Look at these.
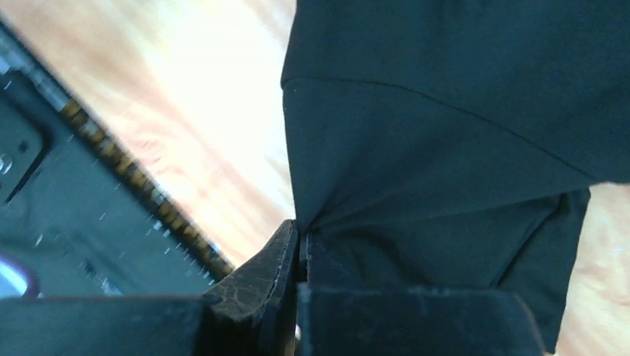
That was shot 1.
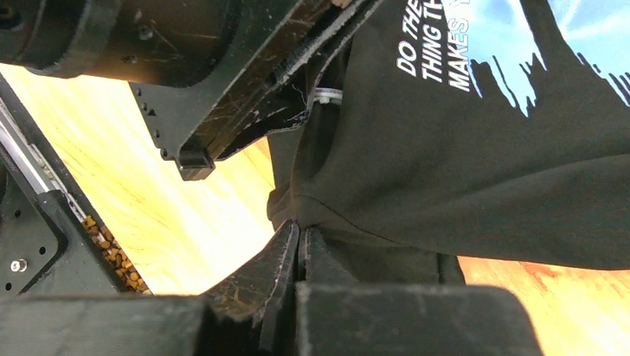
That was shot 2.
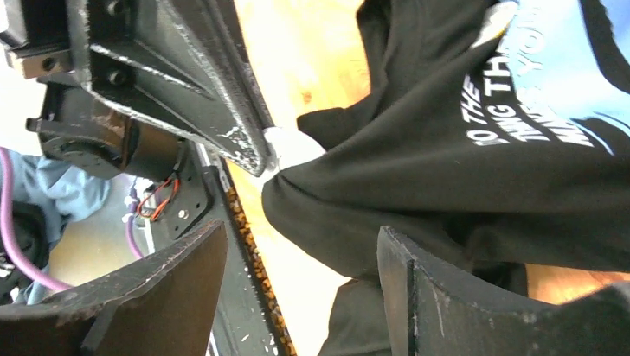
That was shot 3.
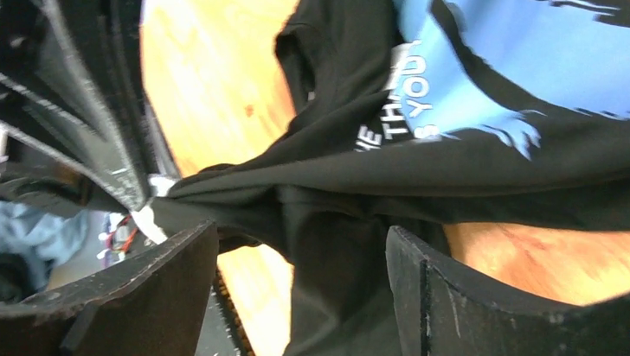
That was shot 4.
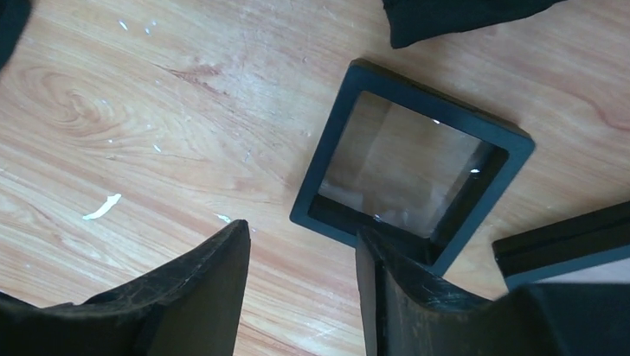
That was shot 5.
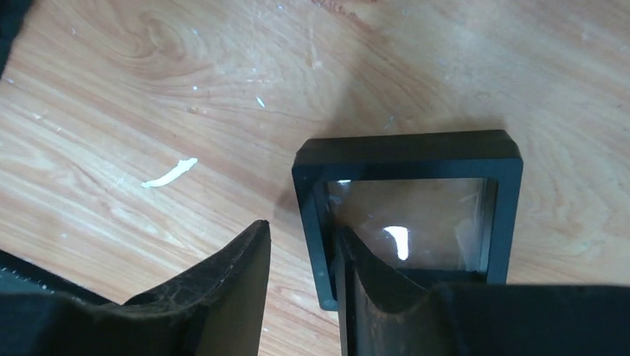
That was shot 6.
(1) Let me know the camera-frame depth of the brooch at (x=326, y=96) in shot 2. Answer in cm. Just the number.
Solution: 20.2
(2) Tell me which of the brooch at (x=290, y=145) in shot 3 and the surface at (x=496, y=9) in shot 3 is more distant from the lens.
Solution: surface at (x=496, y=9) in shot 3
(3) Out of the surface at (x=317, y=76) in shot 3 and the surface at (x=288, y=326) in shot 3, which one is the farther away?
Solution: surface at (x=317, y=76) in shot 3
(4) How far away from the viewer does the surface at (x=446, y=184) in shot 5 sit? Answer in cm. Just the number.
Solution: 15.7
